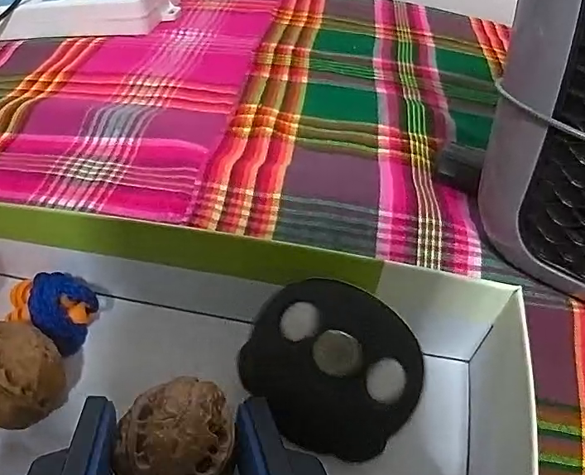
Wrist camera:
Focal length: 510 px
Of the spot at (236,347) and the spot at (296,337), the one farther from the camera is the spot at (236,347).
Of the spot at (18,336) and the spot at (543,362), the one farther from the camera is the spot at (543,362).
Of the spot at (556,140) and the spot at (451,21), the one farther from the camera is the spot at (451,21).
